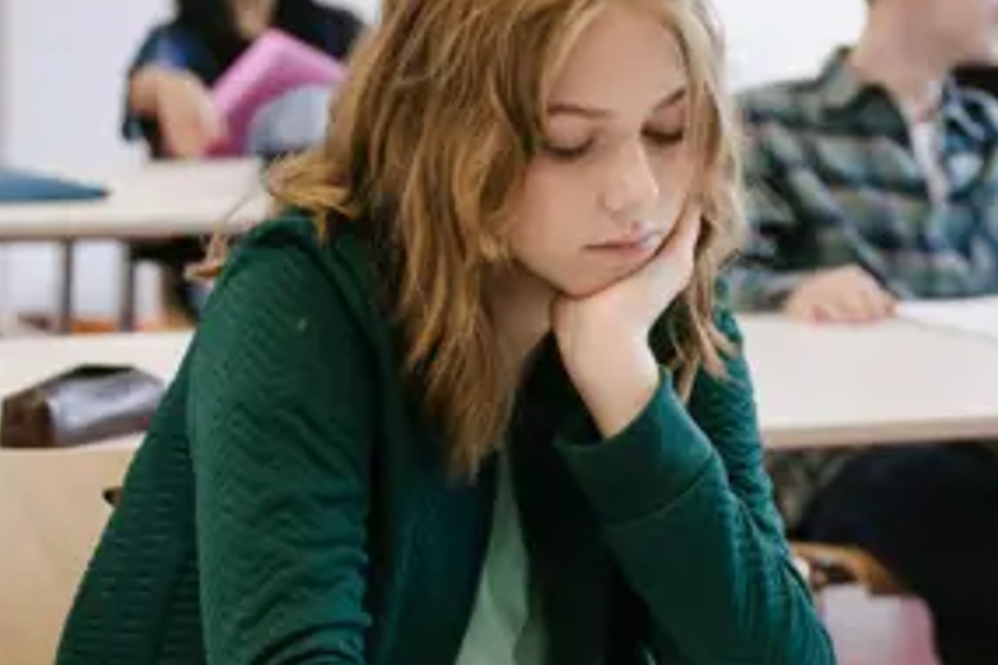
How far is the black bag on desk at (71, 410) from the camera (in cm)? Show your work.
Opposite edges: (0, 419), (164, 390)
Physical span ≈ 14.6 cm
Span in pixels = √((164 - 0)² + (419 - 390)²) = 167 px
Focal length ≈ 2550 px
Depth = focal length × physical span / span in pixels = 2550 × 14.6 / 167 = 222.9 cm
